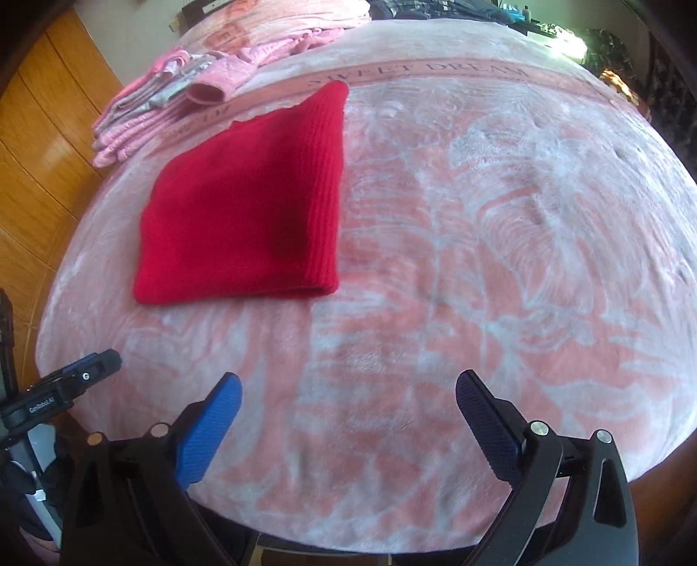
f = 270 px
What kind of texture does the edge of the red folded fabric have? A ribbed knit texture
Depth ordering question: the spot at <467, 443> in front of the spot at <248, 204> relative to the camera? yes
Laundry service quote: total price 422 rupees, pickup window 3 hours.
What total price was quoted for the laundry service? 422 rupees
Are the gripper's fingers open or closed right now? The gripper is open, with its two fingers spread apart.
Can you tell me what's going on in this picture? An open robot gripper hovers over a bed with a patterned pink and white sheet, where a folded red knit item lies near a pile of pink fabrics.
